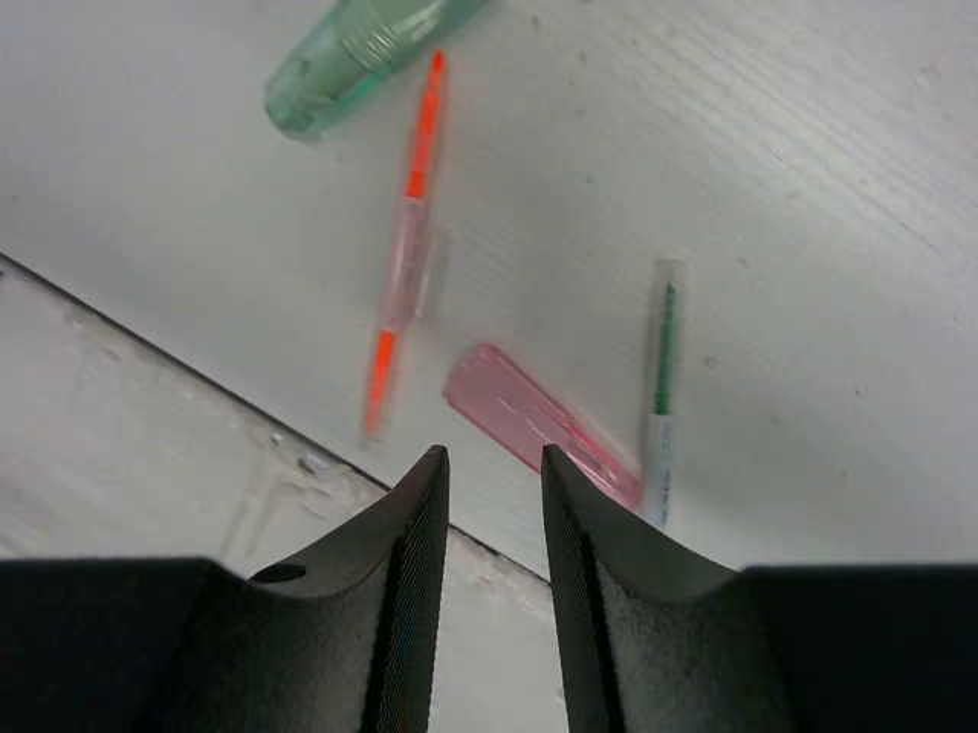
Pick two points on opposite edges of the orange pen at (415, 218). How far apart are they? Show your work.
True span ≈ 13.6 cm
Endpoints: (377, 431), (444, 58)
Apparent span = √((444 - 377)² + (431 - 58)²) = 379 px
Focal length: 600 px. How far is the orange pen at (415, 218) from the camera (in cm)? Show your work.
Distance = focal length × true span / apparent span = 600 × 13.6 / 379 = 21.5 cm
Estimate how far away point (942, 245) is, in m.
0.185
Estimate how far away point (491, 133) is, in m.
0.195
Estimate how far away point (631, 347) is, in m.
0.212
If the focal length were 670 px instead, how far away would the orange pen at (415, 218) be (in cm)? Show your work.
Distance = focal length × true span / apparent span = 670 × 13.6 / 379 = 24.0 cm
